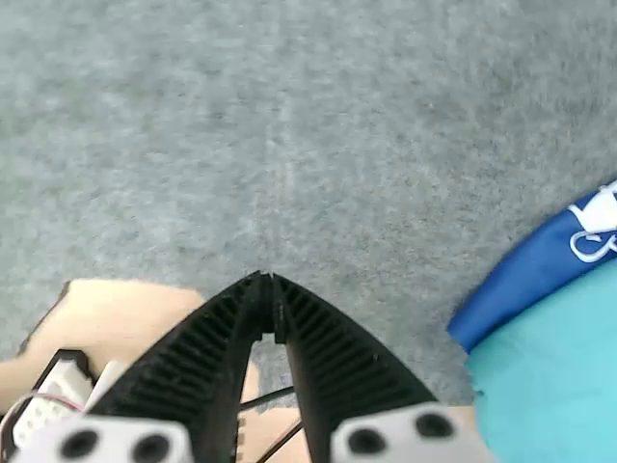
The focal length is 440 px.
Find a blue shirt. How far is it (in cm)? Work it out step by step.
Location: (540, 280)
Opposite edges: (522, 240), (556, 291)
Apparent span = sqrt((556 - 522)^2 + (291 - 240)^2) = 61 px
Physical span ≈ 3.5 cm
Depth = focal length * physical span / apparent span = 440 * 3.5 / 61 = 25.2 cm
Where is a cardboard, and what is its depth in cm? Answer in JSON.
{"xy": [126, 309], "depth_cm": 25.8}
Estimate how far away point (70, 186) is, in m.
0.23
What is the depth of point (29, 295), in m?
0.25
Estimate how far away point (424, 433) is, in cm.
7.8
